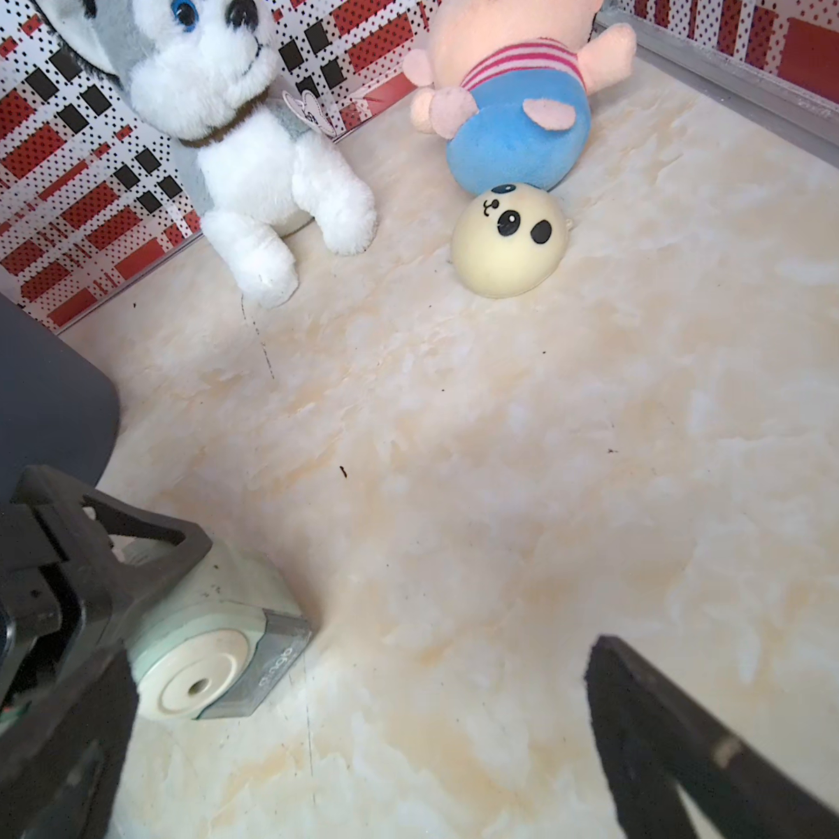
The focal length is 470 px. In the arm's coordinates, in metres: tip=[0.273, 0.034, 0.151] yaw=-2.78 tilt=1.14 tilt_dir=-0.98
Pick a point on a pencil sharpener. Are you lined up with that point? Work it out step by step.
Pencil sharpener: pixel (217, 640)
Going straight down, the gripper lands at: (504, 731)
Error right in the image ≈ -0.097 m
Error up in the image ≈ 0.027 m
Image right, in the arm's axes = (cos(yaw), sin(yaw)) = (cos(-2.78), sin(-2.78)) = (-0.935, -0.354)
Image up, in the arm's axes = (-sin(yaw), cos(yaw)) = (0.354, -0.935)
Move = error right × image right + error up × image up = -0.097 × (-0.935, -0.354) + 0.027 × (0.354, -0.935) = (0.100, 0.009) m
New position = tip + move = (0.273, 0.034) + (0.100, 0.009) = (0.373, 0.043) m
Length of the move = √(0.100² + 0.009²) = 0.100 m
Lined up (within 0.02 m)? 0.100 ≥ 0.02, so no
